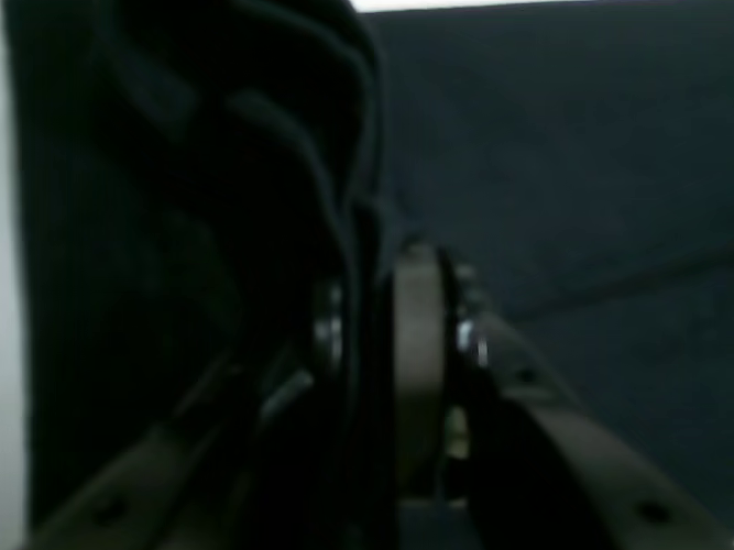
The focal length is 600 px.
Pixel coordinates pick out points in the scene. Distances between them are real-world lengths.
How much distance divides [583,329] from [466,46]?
0.319ft

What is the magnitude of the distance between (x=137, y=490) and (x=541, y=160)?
15.7 centimetres

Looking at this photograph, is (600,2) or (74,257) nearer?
(74,257)

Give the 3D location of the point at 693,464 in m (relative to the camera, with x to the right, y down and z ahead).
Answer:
(0.100, 0.058, 0.177)

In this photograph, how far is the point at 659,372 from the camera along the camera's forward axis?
18.1 centimetres

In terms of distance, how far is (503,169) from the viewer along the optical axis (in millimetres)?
183

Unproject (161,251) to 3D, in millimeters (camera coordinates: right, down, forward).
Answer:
(-52, -6, 153)

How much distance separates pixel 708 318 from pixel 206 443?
0.173 metres

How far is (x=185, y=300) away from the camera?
0.151 meters

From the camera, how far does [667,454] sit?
17.5 cm

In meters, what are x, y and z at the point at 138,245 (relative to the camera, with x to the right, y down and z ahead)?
(-0.057, -0.007, 0.153)

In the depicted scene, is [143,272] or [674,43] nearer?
[143,272]

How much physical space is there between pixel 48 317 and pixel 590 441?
0.135 meters

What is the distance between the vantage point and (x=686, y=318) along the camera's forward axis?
186mm

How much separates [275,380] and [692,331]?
154 mm

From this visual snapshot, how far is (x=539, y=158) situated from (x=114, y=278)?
128 mm

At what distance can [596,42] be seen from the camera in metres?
0.205

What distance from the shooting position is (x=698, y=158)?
0.197 m

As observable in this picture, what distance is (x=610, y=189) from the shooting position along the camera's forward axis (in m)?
0.189

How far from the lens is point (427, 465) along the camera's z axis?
0.317 ft

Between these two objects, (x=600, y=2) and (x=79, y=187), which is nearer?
(x=79, y=187)
